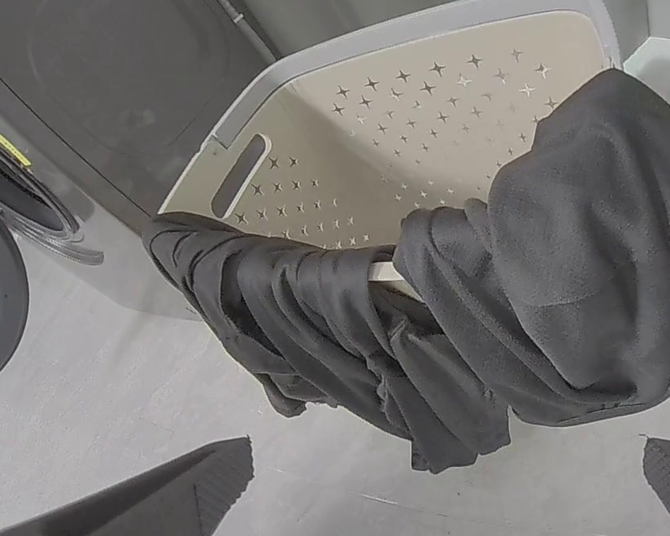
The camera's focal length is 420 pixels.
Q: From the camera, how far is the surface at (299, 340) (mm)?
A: Roughly 312 mm.
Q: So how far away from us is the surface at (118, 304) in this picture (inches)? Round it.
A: Roughly 48 in.
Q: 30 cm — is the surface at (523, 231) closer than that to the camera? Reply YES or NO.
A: YES.
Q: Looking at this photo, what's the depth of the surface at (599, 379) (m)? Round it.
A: Roughly 0.19 m.
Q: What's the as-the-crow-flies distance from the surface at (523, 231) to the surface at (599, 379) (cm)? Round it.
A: Roughly 11 cm.
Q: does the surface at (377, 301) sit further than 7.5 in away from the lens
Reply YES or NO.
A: YES.
